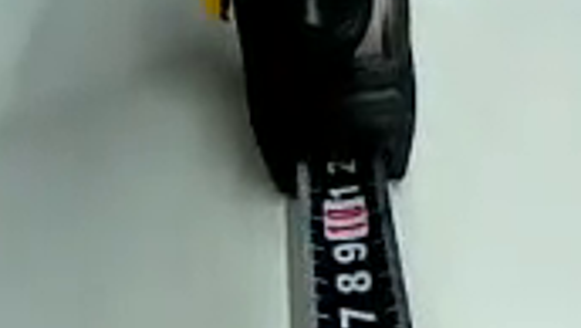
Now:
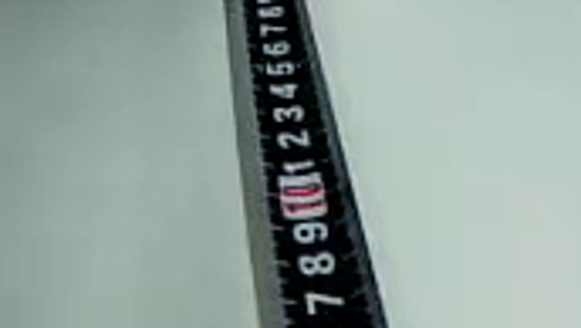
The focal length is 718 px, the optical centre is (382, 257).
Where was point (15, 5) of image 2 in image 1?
[17, 200]
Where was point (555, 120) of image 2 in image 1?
out of view
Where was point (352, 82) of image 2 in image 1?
out of view
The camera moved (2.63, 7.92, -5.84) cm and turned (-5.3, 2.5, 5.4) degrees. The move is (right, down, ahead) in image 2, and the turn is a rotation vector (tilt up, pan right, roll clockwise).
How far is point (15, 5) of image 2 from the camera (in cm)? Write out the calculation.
Match in image 1: (17, 200)
Lens distortion: too large to triangulate
Depth by eye ≈ 25.6 cm
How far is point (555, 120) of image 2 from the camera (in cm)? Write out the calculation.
Match in image 1: out of view, so can't triangulate
Depth by eye ≈ 19.4 cm
